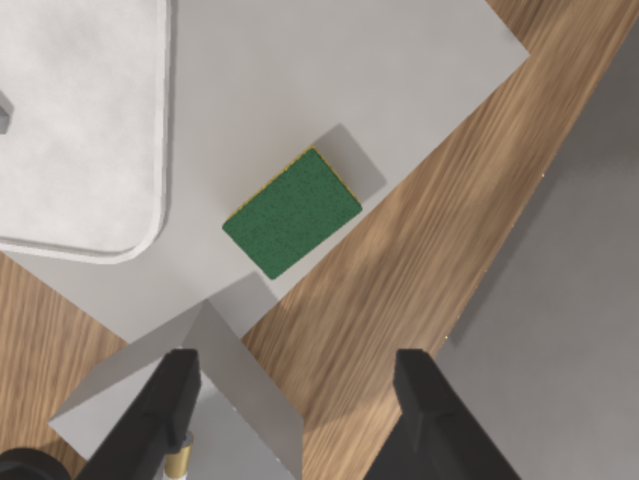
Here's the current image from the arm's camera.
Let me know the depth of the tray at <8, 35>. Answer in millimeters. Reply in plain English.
The tray at <8, 35> appears at a camera distance of 274 mm.

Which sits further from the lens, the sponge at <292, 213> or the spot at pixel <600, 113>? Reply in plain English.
Looking at the spot at pixel <600, 113> and the sponge at <292, 213>, the one further back is the spot at pixel <600, 113>.

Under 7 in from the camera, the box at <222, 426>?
no

